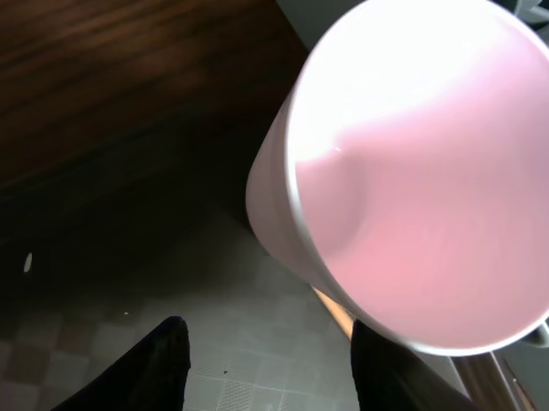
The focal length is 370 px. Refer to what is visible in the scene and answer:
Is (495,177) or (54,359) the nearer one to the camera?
(495,177)

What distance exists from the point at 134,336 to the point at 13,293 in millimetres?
43

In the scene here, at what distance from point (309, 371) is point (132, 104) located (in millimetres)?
127

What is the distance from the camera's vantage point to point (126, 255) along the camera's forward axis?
135 mm

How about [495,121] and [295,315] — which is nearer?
[495,121]

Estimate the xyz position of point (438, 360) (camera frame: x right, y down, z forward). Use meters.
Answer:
(0.075, 0.070, 0.168)

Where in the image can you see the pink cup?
(442, 182)

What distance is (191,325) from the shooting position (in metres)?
0.140

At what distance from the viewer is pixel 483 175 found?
0.101m

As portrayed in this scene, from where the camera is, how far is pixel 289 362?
14.9 cm

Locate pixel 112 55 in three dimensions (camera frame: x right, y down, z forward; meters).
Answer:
(-0.061, -0.057, 0.140)

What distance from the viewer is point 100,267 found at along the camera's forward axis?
0.434ft

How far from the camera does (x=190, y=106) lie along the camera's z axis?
146 millimetres

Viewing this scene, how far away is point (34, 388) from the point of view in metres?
0.125

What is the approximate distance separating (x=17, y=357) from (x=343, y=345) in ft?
0.395

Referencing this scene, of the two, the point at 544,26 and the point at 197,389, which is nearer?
the point at 197,389

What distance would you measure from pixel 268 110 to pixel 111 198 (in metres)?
0.069

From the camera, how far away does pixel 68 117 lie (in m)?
0.134
